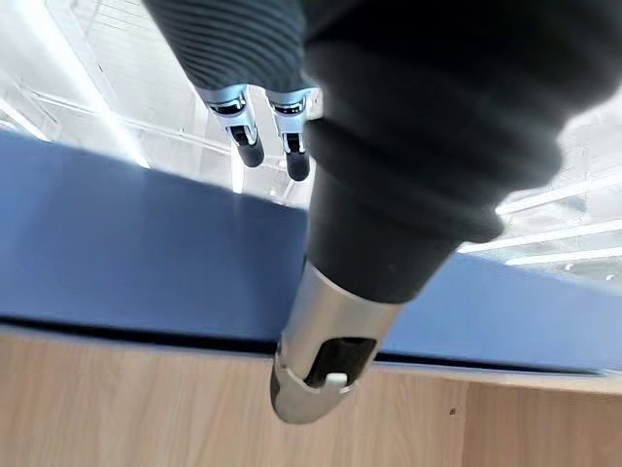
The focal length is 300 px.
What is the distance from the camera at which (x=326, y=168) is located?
0.218ft

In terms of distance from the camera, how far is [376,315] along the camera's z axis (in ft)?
0.274

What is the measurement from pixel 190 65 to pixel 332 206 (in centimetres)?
6.3

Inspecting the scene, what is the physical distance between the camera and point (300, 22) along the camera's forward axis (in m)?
0.075

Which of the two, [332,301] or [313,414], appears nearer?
[332,301]

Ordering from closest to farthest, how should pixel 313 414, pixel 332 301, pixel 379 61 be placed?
1. pixel 379 61
2. pixel 332 301
3. pixel 313 414

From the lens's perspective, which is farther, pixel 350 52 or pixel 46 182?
pixel 46 182

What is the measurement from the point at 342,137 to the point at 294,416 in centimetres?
9.7

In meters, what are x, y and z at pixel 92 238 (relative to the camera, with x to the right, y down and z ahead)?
(-0.086, -0.004, 0.116)

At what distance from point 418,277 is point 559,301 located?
0.170 m

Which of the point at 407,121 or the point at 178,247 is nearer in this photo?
the point at 407,121

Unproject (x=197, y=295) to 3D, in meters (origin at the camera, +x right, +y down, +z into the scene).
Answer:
(-0.050, 0.019, 0.125)

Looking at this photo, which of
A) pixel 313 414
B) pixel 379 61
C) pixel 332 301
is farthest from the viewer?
pixel 313 414

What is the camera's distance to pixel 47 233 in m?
0.115

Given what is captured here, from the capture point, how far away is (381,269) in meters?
0.075

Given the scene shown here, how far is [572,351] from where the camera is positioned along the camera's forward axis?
198 mm

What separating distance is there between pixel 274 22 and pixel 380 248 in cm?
6.2

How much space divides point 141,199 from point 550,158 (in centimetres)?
13.0

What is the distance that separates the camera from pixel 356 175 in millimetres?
63

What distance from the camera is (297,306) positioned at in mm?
94

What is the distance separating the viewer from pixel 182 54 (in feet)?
0.282

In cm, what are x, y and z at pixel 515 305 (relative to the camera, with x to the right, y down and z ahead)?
(11.7, 3.3, 18.3)

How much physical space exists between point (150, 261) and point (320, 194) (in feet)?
0.272
